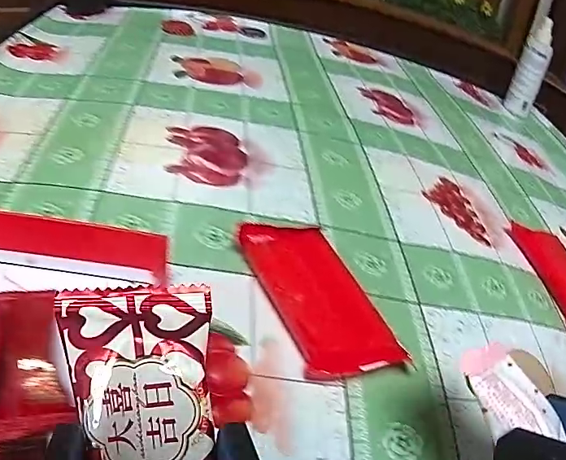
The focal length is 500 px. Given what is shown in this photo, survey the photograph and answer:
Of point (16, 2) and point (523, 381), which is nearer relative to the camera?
point (523, 381)

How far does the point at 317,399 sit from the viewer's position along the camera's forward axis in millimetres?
224

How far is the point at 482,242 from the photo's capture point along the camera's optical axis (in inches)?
15.16

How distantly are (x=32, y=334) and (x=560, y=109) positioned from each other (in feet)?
5.574

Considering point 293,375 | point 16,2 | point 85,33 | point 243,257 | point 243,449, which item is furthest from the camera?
point 16,2

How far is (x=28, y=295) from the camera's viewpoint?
19.5cm

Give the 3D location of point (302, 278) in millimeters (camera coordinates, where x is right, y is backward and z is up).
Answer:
(11, -266, -25)

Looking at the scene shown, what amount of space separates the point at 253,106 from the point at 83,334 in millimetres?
374

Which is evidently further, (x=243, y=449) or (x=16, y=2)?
(x=16, y=2)

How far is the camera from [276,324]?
0.254m

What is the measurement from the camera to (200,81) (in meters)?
0.483

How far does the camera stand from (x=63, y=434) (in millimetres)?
97

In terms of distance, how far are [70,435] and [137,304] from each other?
0.038 metres

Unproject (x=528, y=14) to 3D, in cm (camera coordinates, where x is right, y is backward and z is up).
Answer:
(85.1, -141.2, 71.9)

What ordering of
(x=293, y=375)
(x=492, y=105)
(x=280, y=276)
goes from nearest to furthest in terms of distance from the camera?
(x=293, y=375) < (x=280, y=276) < (x=492, y=105)

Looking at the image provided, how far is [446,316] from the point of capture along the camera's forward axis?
0.301 meters

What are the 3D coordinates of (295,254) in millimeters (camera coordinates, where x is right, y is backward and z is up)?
(7, -279, -13)

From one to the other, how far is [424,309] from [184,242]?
15.1cm

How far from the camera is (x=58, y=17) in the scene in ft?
1.931

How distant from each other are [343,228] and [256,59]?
31.8cm

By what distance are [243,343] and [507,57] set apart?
5.136ft

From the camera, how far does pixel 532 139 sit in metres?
0.688

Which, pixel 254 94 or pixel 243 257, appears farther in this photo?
pixel 254 94
